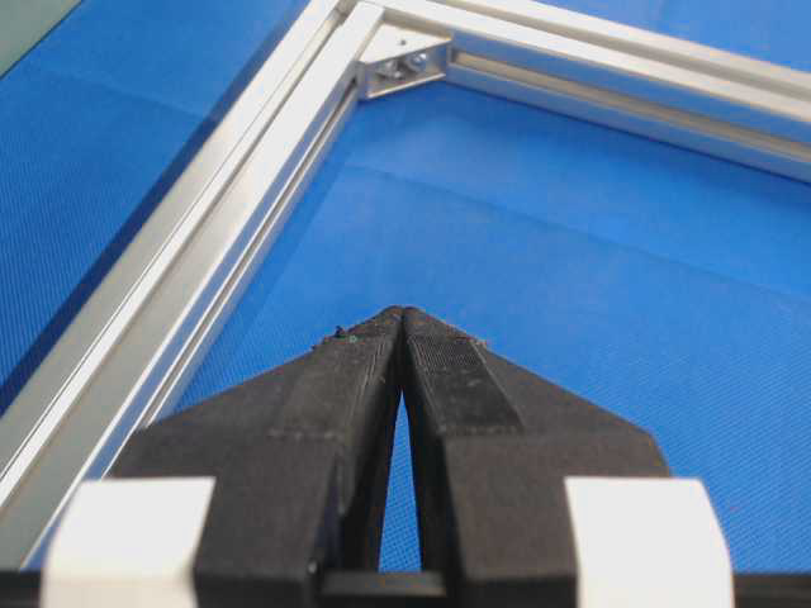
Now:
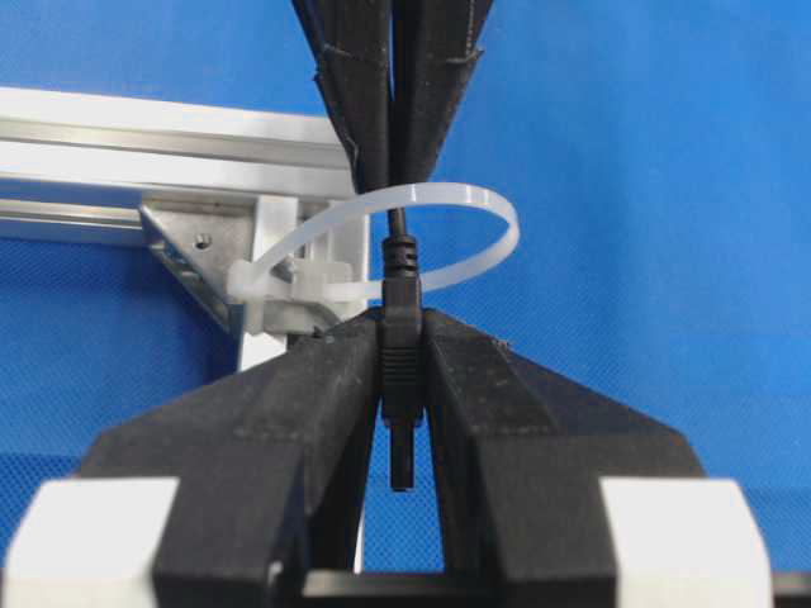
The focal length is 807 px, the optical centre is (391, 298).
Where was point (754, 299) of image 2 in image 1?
out of view
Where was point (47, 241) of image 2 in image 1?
[771, 170]
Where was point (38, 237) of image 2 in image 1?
[768, 166]
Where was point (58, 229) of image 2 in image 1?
[789, 162]
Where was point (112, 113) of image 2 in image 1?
out of view
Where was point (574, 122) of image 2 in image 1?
out of view
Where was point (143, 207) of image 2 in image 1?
out of view
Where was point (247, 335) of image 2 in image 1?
out of view
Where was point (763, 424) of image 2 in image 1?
out of view
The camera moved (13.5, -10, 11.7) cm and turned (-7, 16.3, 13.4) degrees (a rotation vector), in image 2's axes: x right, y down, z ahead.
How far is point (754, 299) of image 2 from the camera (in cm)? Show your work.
In image 1: out of view, so can't triangulate
Estimated depth ≈ 25.3 cm
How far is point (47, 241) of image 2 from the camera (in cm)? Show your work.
In image 1: (771, 170)
Lens distortion: small
With the camera's turn undone = (771, 170) rotated by (7, -16.3, -13.4) degrees = (479, 26)
Disparity in x = 479 − 47 = 432 px
Pixels from centre = 479 − 391 = 88 px
Depth = (focal length × move right − pixels from centre × move ahead) / disparity = (807 × 13.5 − 88 × 11.7) / 432 = (10894.5 − 1029.6) / 432 = 9864.9 / 432 = 22.8 cm
